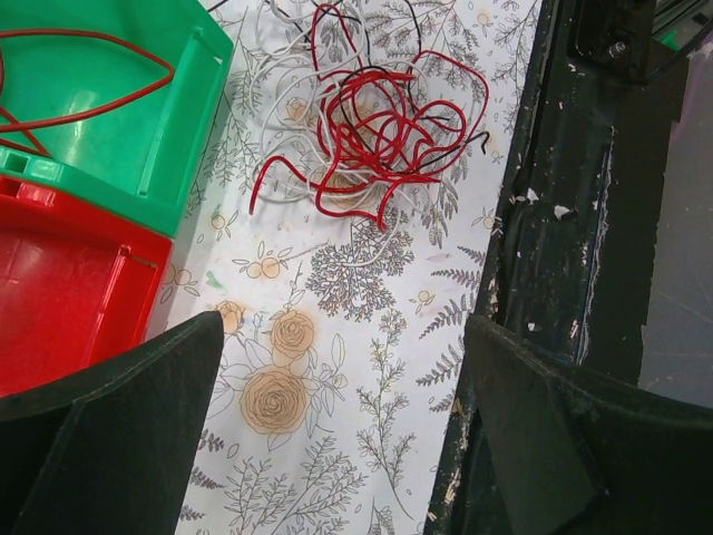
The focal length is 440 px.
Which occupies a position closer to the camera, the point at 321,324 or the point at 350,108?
the point at 321,324

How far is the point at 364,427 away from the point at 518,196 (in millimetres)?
200

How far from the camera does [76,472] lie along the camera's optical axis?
69 millimetres

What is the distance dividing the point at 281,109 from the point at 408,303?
0.152 m

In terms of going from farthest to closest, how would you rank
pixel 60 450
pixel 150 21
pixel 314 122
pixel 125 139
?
pixel 314 122, pixel 125 139, pixel 150 21, pixel 60 450

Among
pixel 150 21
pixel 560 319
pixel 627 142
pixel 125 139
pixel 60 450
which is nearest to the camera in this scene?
pixel 60 450

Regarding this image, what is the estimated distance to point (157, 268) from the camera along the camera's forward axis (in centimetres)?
22.4

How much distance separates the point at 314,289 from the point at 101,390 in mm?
197

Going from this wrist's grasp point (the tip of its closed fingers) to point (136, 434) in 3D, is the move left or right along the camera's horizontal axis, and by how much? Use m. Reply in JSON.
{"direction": "left", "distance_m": 0.042}

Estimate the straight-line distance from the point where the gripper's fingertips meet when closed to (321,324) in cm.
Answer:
12.6

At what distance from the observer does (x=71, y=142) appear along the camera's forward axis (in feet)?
0.816

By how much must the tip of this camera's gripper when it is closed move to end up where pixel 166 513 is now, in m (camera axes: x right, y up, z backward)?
(-0.043, -0.041, 0.044)

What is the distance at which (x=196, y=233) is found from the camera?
262 mm

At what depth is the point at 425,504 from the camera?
0.900ft

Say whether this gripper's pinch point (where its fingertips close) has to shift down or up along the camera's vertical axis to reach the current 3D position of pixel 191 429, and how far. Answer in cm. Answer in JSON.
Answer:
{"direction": "down", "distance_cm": 2.6}

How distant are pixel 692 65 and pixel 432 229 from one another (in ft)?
0.973

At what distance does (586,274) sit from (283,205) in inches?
9.06

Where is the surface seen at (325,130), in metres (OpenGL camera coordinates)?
(-0.014, 0.089, -0.278)

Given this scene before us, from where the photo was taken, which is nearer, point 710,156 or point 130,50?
point 130,50

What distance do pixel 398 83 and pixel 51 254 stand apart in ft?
0.791

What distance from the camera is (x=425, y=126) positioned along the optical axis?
1.008 feet

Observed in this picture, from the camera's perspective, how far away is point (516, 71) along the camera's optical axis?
0.332 metres

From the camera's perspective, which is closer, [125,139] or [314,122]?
[125,139]

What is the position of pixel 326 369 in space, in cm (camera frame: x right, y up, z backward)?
(-1.3, -6.0, -27.1)

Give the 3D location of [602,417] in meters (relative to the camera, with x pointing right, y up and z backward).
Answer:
(0.041, -0.024, -0.070)

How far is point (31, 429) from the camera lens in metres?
0.060

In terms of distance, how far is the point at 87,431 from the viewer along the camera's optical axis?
0.072 m
